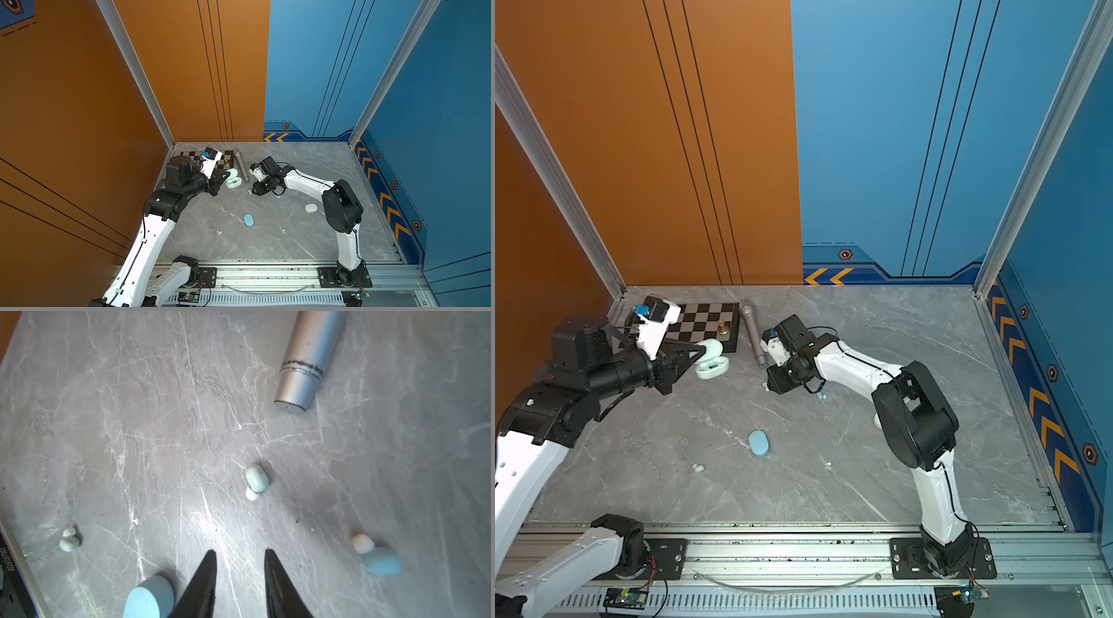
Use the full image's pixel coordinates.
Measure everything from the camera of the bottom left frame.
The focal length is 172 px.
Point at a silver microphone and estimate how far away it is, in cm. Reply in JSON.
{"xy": [305, 364], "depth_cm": 11.4}
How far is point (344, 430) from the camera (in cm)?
13.1
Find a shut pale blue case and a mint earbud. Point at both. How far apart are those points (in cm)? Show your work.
Shut pale blue case: pixel (148, 598), depth ≈ 15.3 cm
Mint earbud: pixel (256, 480), depth ≈ 13.9 cm
Gap across the image ≈ 13.7 cm
Depth gap = 15.3 - 13.9 = 1.4 cm
Distance = √(gap across the image² + depth gap²) = √(13.7² + 1.4²) = 13.8 cm
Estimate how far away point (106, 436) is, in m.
0.213
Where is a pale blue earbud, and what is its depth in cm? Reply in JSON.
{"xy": [380, 559], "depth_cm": 11.1}
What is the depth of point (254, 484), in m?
0.140
